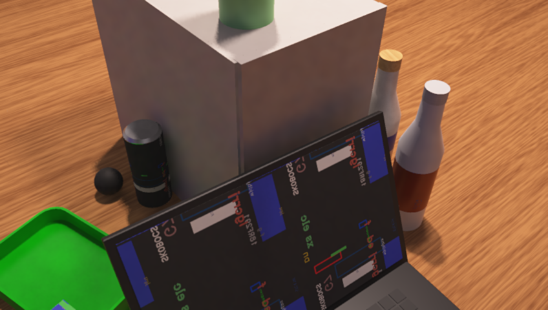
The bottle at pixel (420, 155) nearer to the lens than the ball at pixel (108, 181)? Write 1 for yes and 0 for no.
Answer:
1
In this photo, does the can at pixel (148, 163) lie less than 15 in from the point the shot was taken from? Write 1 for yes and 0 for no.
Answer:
0
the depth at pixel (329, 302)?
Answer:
About 24.6 in
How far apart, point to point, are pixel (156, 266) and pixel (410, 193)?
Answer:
About 14.4 in
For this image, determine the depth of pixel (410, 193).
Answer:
About 27.3 in
